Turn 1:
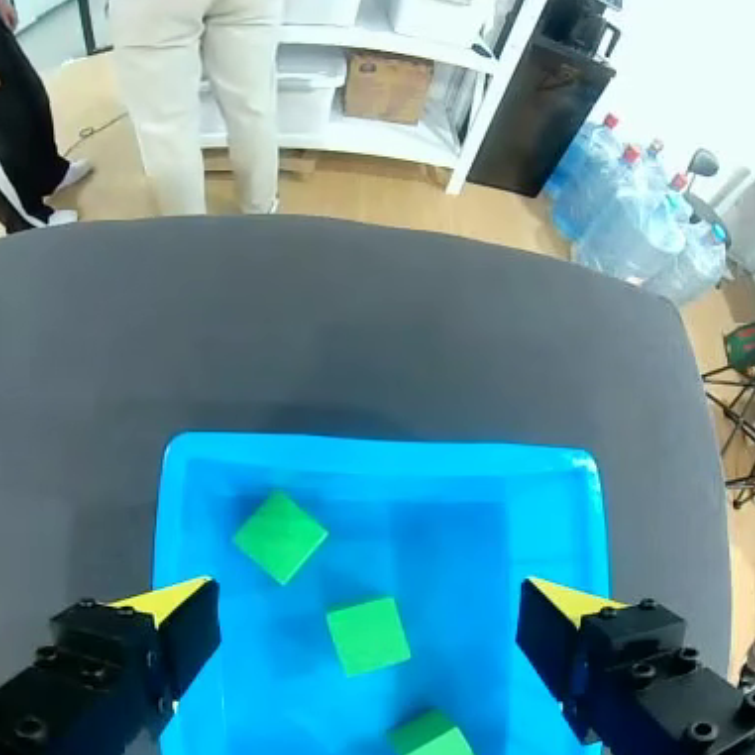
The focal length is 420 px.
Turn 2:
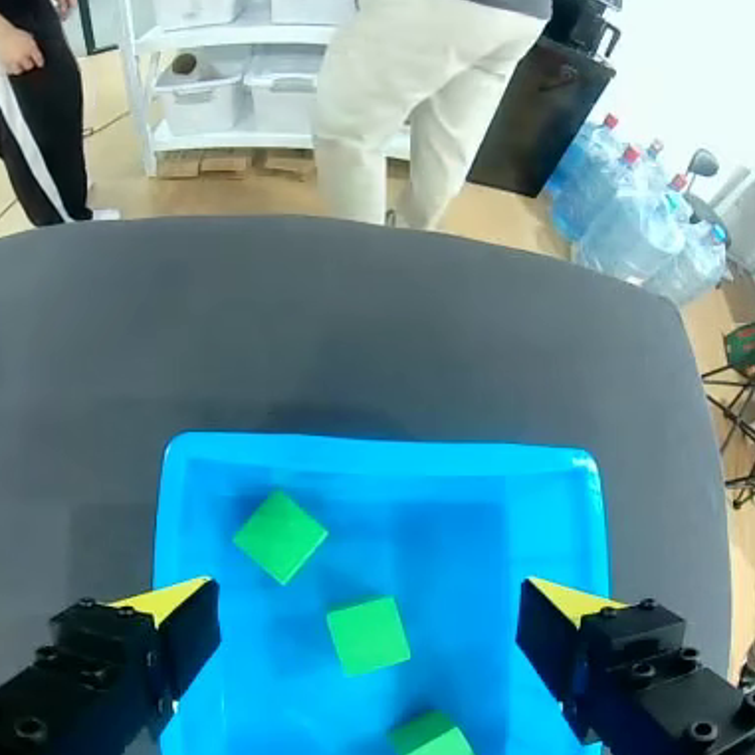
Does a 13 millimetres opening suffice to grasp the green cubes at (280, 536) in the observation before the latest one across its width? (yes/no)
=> no
